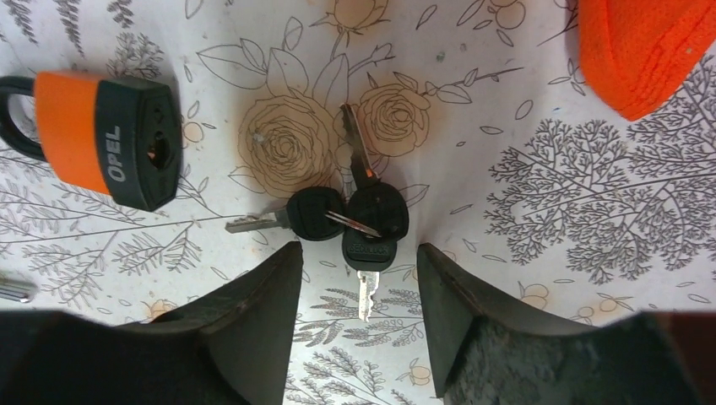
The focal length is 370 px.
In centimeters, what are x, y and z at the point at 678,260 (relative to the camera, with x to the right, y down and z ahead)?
(12.3, 2.1, 14.0)

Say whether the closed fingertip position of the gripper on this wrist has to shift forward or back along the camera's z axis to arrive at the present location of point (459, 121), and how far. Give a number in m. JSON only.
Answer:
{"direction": "back", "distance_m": 0.021}

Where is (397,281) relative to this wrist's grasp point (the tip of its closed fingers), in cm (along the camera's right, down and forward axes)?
(1.6, 1.4, 1.1)

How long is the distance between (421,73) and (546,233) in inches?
3.08

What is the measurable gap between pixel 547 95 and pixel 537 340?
3.87 inches

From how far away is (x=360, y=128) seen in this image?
13.3cm

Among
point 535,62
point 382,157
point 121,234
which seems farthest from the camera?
point 121,234

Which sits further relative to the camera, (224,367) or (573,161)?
(573,161)

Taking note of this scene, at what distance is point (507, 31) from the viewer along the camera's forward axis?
0.375 feet

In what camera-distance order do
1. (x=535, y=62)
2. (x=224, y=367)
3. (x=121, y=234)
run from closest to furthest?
(x=224, y=367) < (x=535, y=62) < (x=121, y=234)

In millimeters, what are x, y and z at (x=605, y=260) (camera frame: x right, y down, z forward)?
(97, 21, 144)

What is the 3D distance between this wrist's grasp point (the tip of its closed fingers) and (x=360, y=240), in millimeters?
10

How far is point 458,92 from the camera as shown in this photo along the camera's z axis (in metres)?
0.12

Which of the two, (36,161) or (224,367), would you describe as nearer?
(224,367)

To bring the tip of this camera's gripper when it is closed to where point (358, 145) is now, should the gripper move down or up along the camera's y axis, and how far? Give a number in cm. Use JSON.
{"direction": "up", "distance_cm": 4.1}

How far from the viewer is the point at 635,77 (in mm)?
104

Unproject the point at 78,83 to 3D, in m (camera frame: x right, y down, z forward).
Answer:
(-0.095, -0.041, 0.121)

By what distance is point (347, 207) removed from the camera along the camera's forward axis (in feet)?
0.46

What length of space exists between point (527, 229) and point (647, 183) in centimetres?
4.3

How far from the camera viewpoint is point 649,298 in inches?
5.85

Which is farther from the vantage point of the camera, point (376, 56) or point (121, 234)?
point (121, 234)

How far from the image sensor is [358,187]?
139 mm

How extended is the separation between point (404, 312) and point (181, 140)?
4.71 inches

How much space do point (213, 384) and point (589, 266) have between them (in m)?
0.14

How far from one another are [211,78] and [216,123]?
17 mm

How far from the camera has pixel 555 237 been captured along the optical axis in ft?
0.47

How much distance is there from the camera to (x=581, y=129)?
124mm
